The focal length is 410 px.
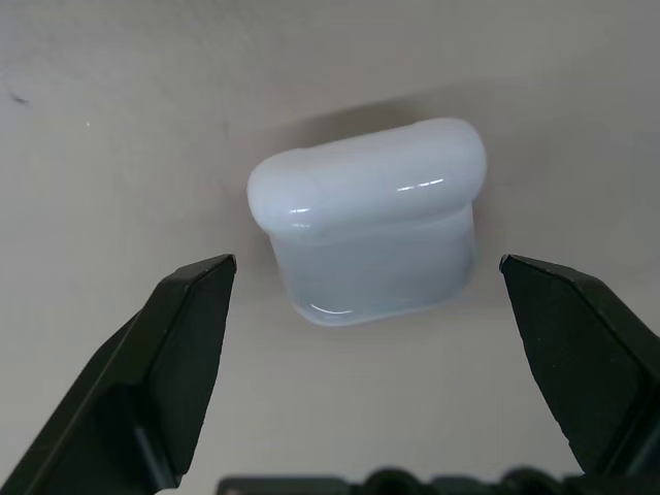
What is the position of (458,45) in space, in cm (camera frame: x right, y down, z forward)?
(2.9, -4.7, 9.3)

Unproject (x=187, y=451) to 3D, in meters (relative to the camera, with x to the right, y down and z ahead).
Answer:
(-0.025, 0.036, 0.071)

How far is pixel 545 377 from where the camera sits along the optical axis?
8.2cm

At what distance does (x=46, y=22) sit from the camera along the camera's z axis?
0.09m

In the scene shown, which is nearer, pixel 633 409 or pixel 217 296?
pixel 633 409

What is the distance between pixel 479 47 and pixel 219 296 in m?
0.08

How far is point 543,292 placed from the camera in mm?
84

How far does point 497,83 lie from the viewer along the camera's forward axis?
95 mm

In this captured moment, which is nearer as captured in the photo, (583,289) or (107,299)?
(583,289)

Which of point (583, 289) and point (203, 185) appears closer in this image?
point (583, 289)

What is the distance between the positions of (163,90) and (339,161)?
0.156 ft

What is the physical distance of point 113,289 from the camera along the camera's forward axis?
112 millimetres

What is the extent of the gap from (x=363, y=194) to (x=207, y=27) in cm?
5.2

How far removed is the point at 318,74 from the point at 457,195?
43mm

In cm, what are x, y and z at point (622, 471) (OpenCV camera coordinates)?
(4.6, 3.5, 6.3)

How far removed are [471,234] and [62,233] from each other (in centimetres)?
10.4

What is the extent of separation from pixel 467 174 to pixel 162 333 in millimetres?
62

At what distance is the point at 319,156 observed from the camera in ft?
0.27

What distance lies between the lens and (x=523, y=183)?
0.10 metres

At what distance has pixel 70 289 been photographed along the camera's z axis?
11.2 centimetres

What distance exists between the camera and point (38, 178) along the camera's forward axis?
10.0 cm
